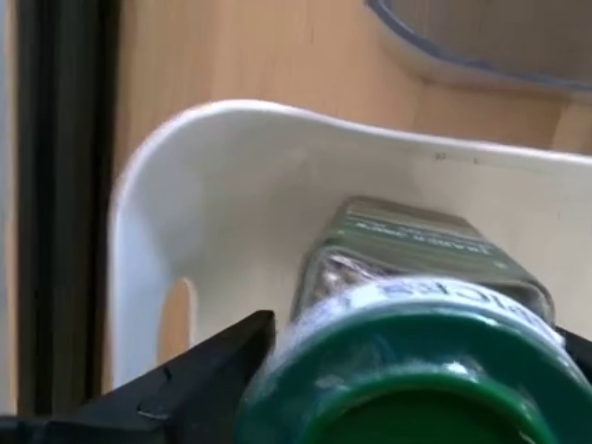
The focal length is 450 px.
State the distance between the gripper fingertips and the green-capped jar seen at (426, 403). Answer in centimetres. Round it. Just the number.

5

